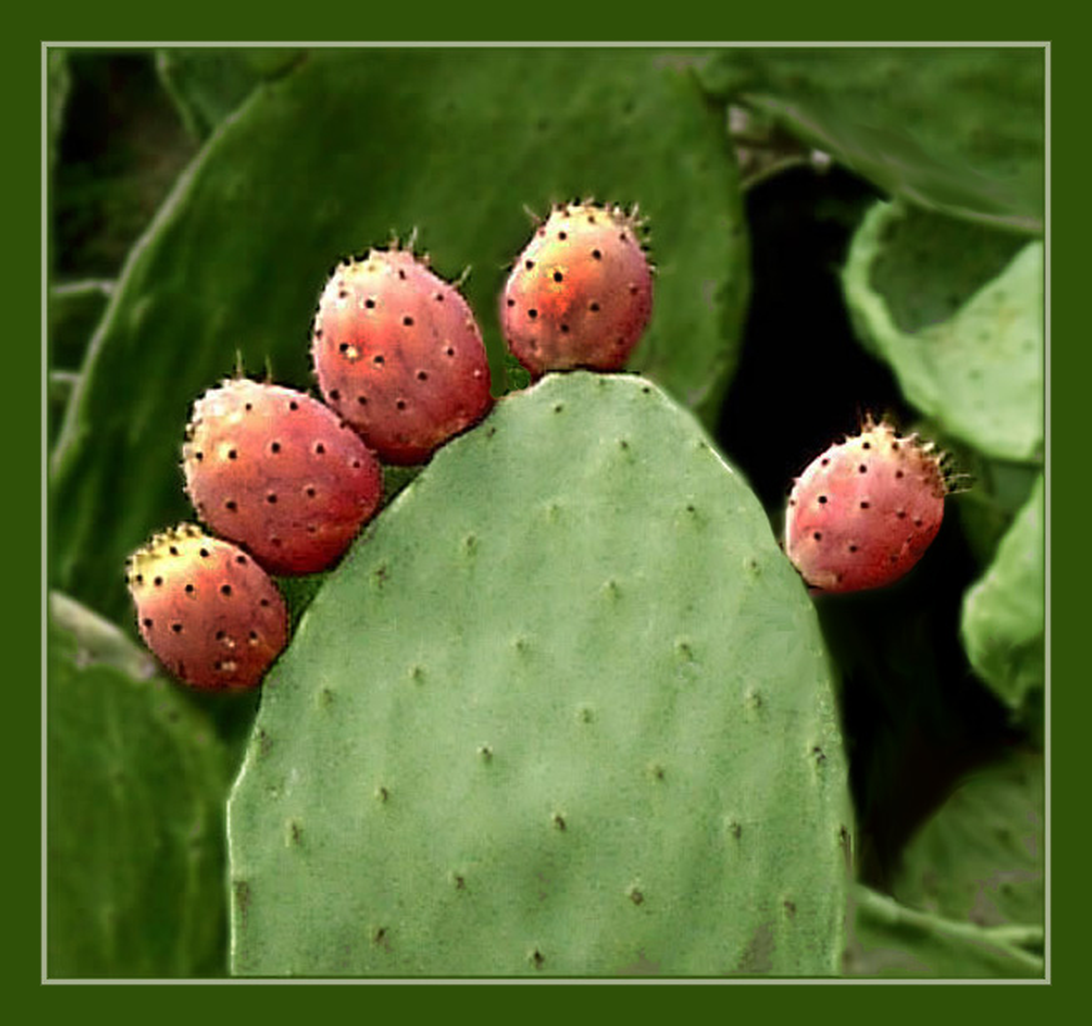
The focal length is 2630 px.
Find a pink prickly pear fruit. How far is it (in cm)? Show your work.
Location: (400, 355)
Edges: (360, 260), (436, 448)
Span in pixels = √((436 − 360)² + (448 − 260)²) = 203 px
True span ≈ 6.5 cm
Distance from the camera = focal length × true span ÷ span in pixels = 2630 × 6.5 ÷ 203 = 84.2 cm
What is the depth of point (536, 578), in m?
0.839
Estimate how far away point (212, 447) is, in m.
0.830
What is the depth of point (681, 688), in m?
0.822
